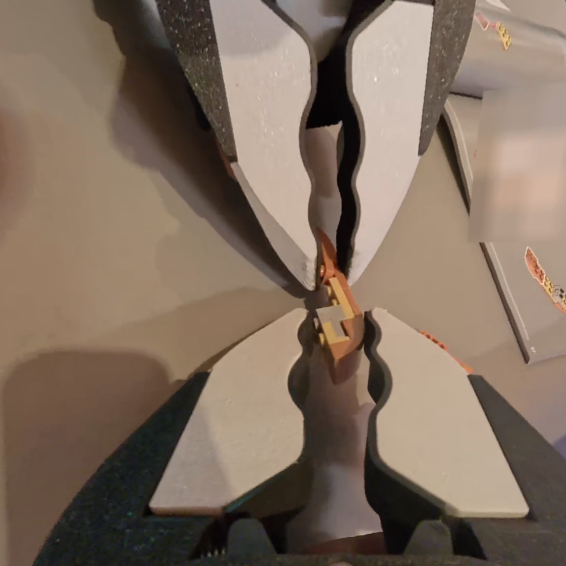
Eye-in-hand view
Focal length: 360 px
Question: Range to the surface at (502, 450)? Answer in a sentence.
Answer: The camera is separated from the surface at (502, 450) by 6.3 centimetres.

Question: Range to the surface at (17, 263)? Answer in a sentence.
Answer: The camera is separated from the surface at (17, 263) by 14.5 centimetres.

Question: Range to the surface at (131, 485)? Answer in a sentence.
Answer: The camera is separated from the surface at (131, 485) by 6.6 centimetres.

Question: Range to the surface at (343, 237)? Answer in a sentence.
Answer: The camera is separated from the surface at (343, 237) by 14.4 centimetres.

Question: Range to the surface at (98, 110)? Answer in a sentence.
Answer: The camera is separated from the surface at (98, 110) by 18.2 centimetres.

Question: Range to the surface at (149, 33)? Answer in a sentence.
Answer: The camera is separated from the surface at (149, 33) by 20.8 centimetres.

